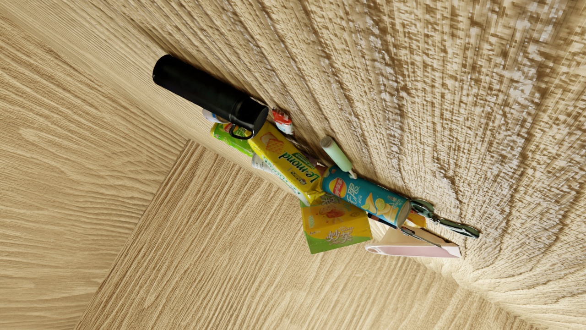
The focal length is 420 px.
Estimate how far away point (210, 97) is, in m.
0.821
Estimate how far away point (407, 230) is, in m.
0.999
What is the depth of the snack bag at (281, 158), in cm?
101.4
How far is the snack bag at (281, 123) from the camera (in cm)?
83.4
